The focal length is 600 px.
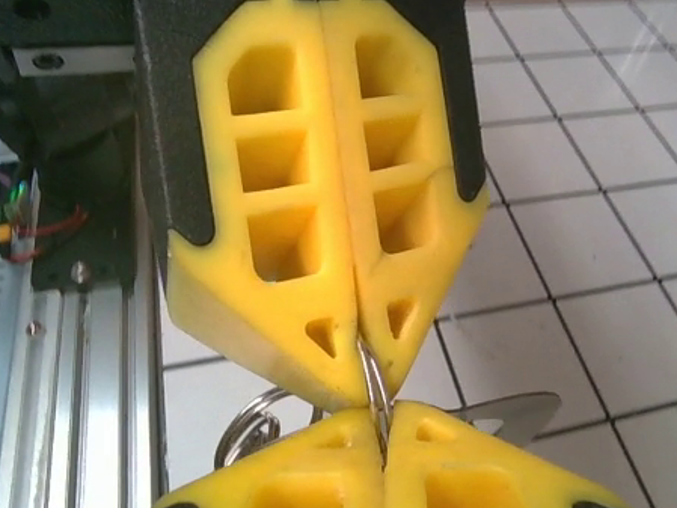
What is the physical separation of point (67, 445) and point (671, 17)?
80.6cm

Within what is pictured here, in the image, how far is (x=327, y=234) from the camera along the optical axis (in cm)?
8.7

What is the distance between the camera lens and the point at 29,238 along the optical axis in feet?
1.512

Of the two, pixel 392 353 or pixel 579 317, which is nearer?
pixel 392 353

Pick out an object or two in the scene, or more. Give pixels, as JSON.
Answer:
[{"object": "silver key blade", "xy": [520, 413]}, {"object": "keyring wire", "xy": [373, 383]}]

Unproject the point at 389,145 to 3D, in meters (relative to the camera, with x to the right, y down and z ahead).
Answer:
(0.008, -0.018, 0.096)

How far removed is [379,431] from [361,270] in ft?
0.074

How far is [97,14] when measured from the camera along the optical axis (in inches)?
4.21

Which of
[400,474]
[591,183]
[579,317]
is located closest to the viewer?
[400,474]

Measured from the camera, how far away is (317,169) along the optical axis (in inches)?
3.40

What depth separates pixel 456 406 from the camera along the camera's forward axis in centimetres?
41.6

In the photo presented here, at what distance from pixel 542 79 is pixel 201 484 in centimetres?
64.6

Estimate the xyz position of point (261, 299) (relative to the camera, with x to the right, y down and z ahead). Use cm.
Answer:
(-1.0, 0.6, 8.3)

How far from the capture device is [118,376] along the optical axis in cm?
41.3

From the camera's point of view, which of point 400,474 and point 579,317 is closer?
point 400,474

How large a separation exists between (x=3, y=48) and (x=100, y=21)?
0.020 meters

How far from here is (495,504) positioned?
0.239 ft

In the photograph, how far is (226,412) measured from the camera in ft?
1.320
